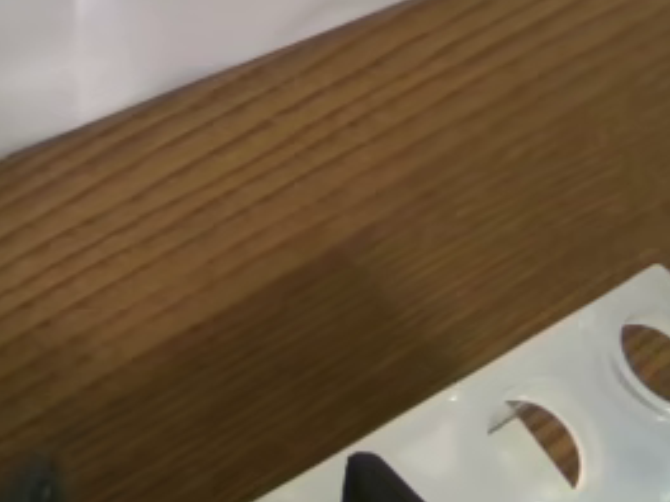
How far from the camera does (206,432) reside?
0.726 ft

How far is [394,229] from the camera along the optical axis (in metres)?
0.270

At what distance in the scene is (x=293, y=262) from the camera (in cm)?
25.5

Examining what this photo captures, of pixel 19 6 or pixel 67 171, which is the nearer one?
pixel 19 6

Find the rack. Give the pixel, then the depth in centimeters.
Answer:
[595, 427], 14.3 centimeters

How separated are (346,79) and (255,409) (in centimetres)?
13.0

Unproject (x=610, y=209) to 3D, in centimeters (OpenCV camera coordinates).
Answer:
(9.0, -1.5, 29.2)

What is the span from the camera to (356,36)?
31.1cm

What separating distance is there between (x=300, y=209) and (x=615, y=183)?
111 mm

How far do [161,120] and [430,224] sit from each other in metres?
0.095

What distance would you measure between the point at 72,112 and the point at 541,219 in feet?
0.517

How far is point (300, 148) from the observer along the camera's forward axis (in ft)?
0.914

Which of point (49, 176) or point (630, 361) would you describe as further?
point (49, 176)

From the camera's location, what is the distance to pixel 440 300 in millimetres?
260

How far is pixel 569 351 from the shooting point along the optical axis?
0.146m

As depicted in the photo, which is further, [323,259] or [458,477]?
[323,259]

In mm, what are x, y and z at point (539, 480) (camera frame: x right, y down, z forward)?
(31, 35, 136)

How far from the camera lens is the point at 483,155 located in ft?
0.962
